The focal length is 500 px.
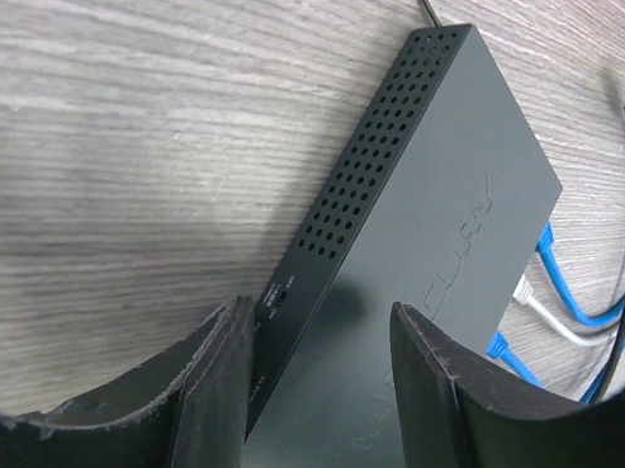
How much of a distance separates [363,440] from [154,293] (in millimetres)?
82

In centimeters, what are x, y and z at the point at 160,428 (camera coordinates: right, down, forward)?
(-2.0, 2.6, 6.5)

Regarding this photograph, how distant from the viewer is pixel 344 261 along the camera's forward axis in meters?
0.140

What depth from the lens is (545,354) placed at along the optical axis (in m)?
0.306

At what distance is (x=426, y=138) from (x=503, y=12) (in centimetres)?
9.3

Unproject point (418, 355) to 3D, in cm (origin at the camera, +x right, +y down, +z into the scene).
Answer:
(2.2, 2.5, 10.0)

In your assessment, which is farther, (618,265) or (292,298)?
(618,265)

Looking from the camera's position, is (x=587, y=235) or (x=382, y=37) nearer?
(x=382, y=37)

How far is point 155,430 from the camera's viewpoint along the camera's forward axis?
63 millimetres

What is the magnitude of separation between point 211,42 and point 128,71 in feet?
0.076

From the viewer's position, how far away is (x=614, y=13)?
263 millimetres

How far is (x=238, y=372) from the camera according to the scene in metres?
0.120

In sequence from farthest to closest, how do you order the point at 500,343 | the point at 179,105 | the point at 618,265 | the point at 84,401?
the point at 618,265, the point at 500,343, the point at 179,105, the point at 84,401

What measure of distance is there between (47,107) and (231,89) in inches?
1.79

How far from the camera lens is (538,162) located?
0.188 metres

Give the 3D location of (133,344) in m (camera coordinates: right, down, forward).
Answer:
(-0.048, 0.030, 0.134)

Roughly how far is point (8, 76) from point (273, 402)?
98 millimetres

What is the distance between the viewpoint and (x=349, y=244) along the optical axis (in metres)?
0.141

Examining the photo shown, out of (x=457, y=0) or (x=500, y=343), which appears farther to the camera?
(x=500, y=343)

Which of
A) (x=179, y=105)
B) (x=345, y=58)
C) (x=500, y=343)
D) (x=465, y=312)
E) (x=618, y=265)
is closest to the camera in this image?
(x=179, y=105)

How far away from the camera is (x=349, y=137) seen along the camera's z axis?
166 mm

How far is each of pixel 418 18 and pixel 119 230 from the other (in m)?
0.123

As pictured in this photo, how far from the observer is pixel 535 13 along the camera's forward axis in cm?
21.7
